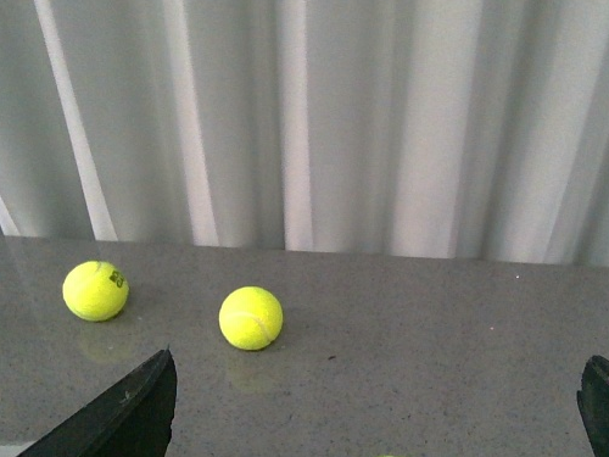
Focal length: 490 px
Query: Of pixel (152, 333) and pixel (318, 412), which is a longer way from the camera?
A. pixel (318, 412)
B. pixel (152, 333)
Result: B. pixel (152, 333)
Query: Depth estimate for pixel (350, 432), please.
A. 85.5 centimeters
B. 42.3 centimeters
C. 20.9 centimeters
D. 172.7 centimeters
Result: B. 42.3 centimeters
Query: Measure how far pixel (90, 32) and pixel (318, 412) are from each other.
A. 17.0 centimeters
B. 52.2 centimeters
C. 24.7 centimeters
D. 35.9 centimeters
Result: B. 52.2 centimeters
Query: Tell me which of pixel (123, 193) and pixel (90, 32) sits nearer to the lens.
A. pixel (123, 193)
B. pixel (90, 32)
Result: B. pixel (90, 32)
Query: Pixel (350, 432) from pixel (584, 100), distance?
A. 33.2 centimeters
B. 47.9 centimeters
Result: B. 47.9 centimeters
